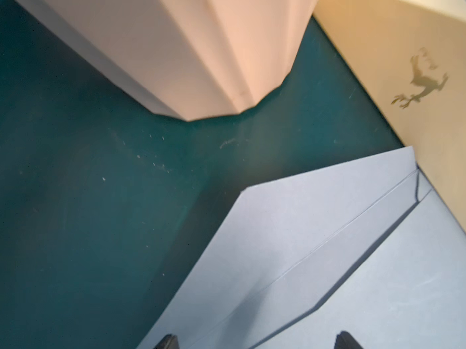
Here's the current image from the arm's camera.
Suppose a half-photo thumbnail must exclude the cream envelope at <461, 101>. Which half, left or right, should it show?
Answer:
left
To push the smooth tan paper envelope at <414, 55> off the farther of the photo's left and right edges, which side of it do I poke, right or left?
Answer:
right
